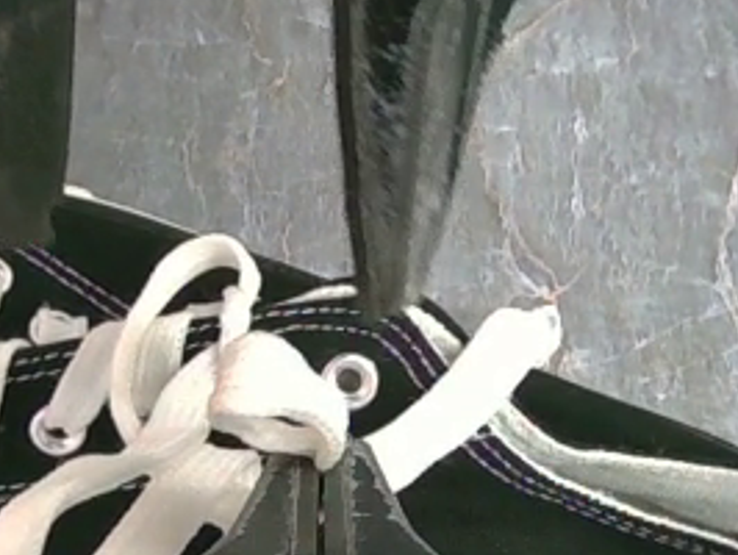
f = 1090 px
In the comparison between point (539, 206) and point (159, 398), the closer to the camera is point (159, 398).
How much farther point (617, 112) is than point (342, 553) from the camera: 18.0 cm.
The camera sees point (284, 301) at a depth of 18.6 cm.
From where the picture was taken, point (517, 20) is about 28.8 cm away.
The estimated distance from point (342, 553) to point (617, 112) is 20.4 cm.
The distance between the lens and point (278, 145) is 26.5 cm.
